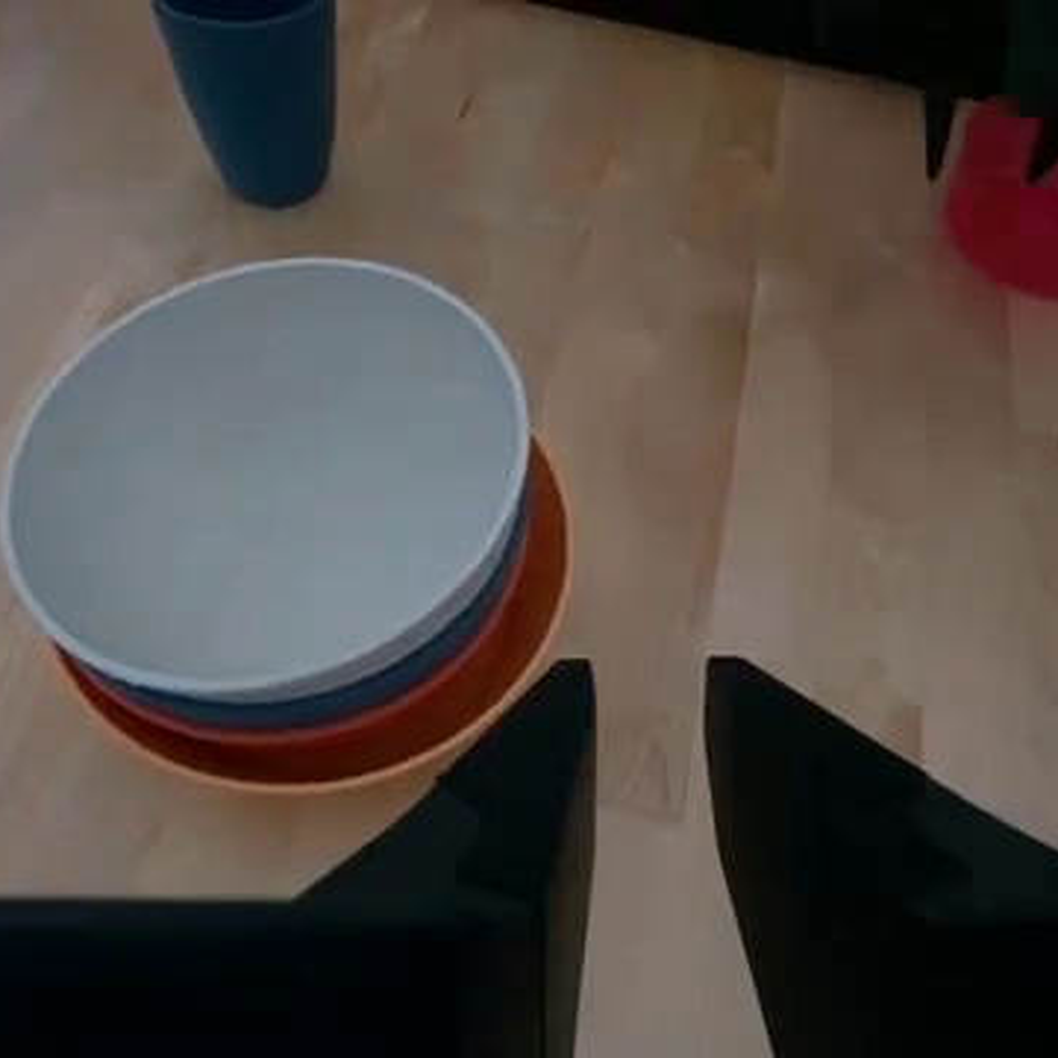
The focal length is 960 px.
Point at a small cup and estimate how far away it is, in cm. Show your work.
Location: (251, 45)
Edge pixels: (189, 104), (336, 104)
Size in the image = 336 − 189 = 147 px
Real size ≈ 6.5 cm
Distance from the camera = focal length × real size ÷ size in the image = 960 × 6.5 ÷ 147 = 42.4 cm
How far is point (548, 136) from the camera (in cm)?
53.7
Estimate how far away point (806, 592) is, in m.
0.395
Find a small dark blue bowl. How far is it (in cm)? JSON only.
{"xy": [368, 692], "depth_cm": 25.5}
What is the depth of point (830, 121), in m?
0.569
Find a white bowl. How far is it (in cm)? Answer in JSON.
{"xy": [265, 483], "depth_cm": 33.1}
